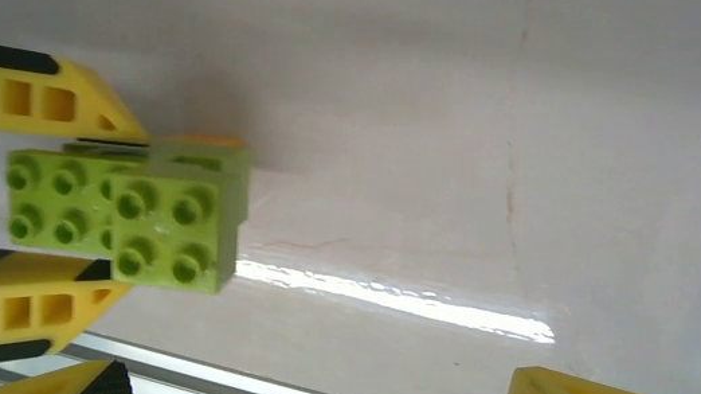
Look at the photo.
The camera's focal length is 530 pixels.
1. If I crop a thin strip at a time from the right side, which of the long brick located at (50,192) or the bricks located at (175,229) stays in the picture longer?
The long brick
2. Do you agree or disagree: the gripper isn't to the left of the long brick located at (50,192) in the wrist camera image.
Agree
